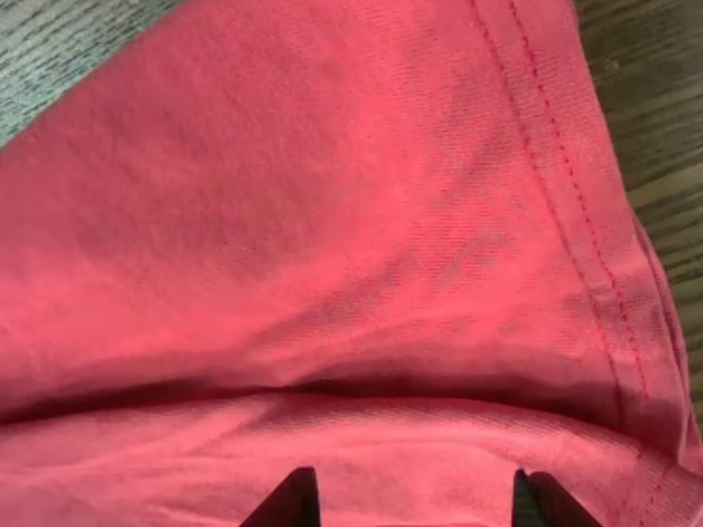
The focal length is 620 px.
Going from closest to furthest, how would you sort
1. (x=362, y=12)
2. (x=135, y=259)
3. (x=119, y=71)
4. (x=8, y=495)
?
(x=362, y=12) → (x=119, y=71) → (x=135, y=259) → (x=8, y=495)

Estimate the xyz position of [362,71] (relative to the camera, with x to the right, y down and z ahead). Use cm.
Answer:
(0.3, -4.0, 13.0)

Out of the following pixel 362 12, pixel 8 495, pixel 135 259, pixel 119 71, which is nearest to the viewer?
pixel 362 12

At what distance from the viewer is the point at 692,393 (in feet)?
0.473

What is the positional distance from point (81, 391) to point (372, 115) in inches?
4.95

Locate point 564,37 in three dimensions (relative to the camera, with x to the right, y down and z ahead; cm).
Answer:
(4.0, -4.3, 11.4)

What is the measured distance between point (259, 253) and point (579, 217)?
0.076 meters

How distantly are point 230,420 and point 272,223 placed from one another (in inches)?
2.43

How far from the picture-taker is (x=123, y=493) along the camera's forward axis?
8.02 inches

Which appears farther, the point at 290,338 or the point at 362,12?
the point at 290,338

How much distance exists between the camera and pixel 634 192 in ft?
0.422

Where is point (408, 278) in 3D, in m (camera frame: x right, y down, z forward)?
(0.014, 0.004, 0.147)

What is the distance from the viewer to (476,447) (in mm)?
157

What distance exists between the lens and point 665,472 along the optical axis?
125mm

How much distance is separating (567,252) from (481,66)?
1.69 inches

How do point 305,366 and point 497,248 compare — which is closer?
point 497,248

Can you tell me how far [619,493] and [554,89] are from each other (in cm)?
9.0

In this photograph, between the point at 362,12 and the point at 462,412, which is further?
the point at 462,412

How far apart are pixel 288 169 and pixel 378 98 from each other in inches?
1.08

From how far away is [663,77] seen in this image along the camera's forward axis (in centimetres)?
11.8

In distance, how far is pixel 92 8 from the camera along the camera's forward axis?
0.144 m

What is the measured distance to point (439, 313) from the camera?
149mm

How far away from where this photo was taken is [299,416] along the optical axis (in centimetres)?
17.2
